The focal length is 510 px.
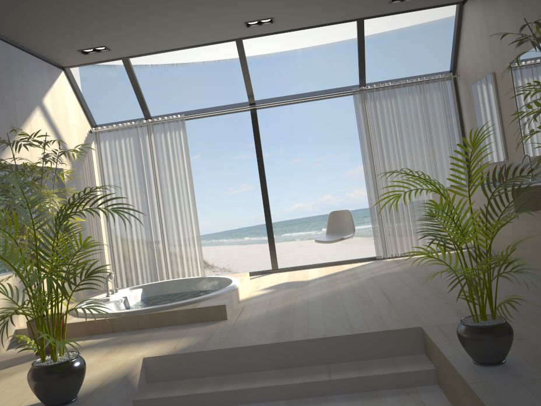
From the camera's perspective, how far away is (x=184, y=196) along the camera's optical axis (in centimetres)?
636

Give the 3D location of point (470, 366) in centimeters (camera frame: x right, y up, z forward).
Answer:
(98, -80, 258)

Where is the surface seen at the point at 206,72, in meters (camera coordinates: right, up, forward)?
(-2.08, 4.22, 16.43)

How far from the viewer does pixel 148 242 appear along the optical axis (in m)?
6.39

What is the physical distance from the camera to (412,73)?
51.8ft

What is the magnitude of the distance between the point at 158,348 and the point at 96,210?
313 cm

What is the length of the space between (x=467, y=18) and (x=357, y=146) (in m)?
10.9

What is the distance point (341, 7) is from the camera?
5.16 m

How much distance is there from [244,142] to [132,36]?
37.6 ft

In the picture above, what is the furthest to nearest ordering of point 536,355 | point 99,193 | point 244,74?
1. point 99,193
2. point 244,74
3. point 536,355

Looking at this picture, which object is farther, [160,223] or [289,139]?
[289,139]

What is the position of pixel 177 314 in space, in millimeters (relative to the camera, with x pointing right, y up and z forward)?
(-765, -915, 4282)

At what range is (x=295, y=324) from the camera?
380 cm

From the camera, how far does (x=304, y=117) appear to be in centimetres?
1655

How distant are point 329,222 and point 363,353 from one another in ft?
9.25

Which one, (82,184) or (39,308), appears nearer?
(39,308)

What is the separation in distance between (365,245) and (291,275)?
10723mm

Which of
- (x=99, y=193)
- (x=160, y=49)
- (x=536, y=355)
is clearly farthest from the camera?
(x=99, y=193)

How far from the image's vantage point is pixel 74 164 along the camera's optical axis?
19.3 ft

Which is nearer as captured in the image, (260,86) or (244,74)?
(244,74)

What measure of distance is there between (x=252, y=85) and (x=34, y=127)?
1204 centimetres

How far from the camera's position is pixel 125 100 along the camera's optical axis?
50.9ft

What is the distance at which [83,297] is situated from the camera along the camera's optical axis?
5681 mm
